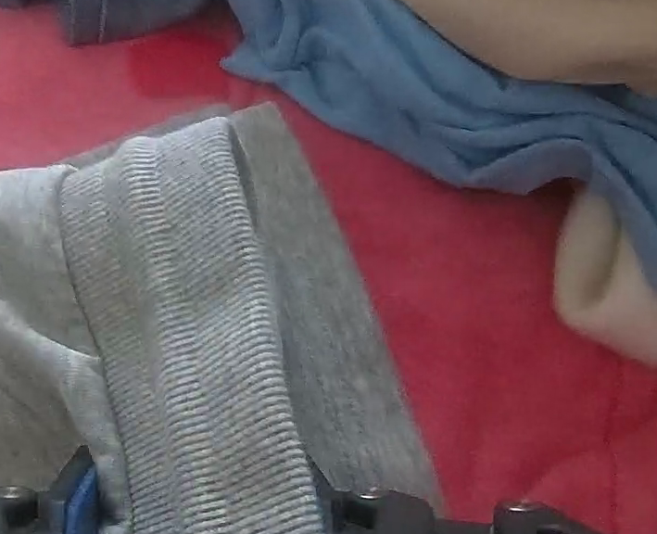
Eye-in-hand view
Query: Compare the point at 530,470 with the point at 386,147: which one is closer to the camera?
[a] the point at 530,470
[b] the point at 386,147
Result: [a]
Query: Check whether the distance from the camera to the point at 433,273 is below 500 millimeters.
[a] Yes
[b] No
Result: [a]
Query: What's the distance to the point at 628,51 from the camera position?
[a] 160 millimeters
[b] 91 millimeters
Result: [a]
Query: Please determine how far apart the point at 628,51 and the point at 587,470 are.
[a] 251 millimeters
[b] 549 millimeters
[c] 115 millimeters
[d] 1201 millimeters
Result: [c]
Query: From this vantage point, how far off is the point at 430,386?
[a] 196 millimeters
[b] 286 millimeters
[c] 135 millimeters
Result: [a]
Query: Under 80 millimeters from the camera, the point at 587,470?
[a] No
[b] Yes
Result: [a]
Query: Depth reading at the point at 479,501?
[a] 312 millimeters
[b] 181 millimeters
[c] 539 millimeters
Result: [b]
